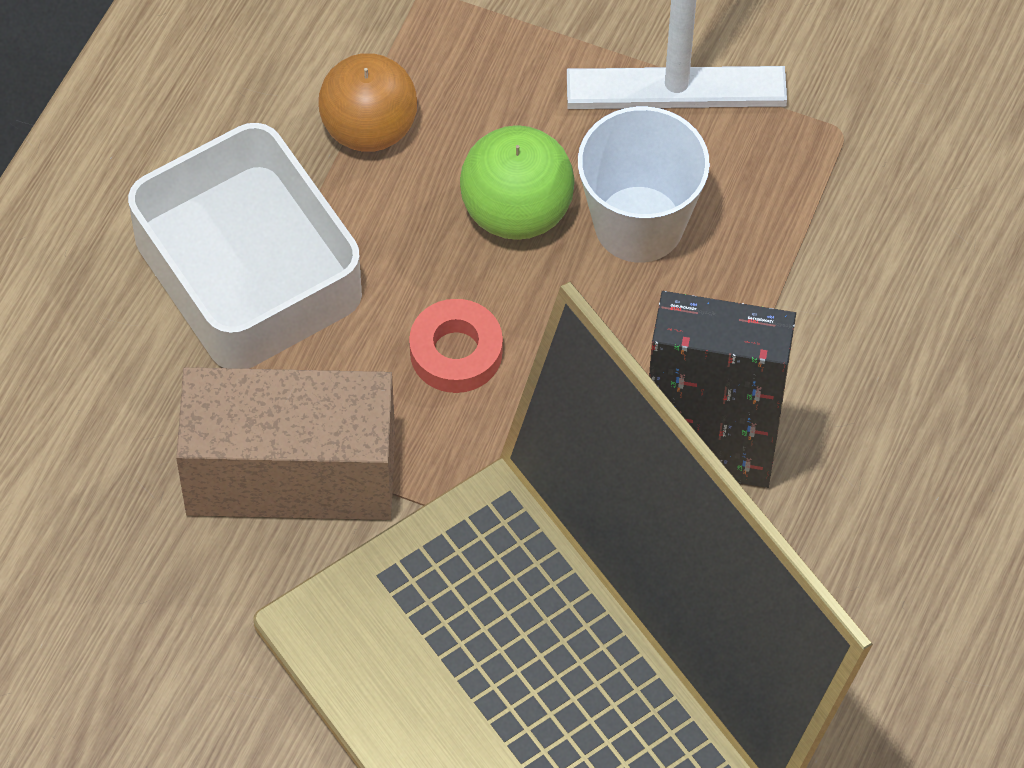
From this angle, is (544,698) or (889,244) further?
(889,244)

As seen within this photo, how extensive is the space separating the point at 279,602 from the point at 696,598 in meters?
0.288

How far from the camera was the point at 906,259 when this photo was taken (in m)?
2.476

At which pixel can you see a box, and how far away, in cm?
(725, 376), 225.9 cm

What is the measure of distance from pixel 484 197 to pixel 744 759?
442mm

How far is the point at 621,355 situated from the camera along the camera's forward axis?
2.208 meters

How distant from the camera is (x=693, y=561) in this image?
7.317ft

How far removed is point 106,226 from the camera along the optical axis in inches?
97.88

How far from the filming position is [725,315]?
7.370ft

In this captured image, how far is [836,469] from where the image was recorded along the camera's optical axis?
239.5 centimetres

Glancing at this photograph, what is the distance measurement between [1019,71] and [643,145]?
30.2cm

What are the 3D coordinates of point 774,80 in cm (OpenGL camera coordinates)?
(19.2, 22.2, -253.2)

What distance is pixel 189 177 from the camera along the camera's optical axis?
8.093 feet

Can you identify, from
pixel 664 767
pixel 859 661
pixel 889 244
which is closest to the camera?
pixel 859 661

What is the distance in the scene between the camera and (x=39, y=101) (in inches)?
131.35

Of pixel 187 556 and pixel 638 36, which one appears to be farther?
pixel 638 36

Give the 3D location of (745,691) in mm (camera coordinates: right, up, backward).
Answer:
(151, -199, -2240)

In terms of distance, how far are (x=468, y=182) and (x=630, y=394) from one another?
0.288 m

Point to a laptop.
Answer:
(575, 599)
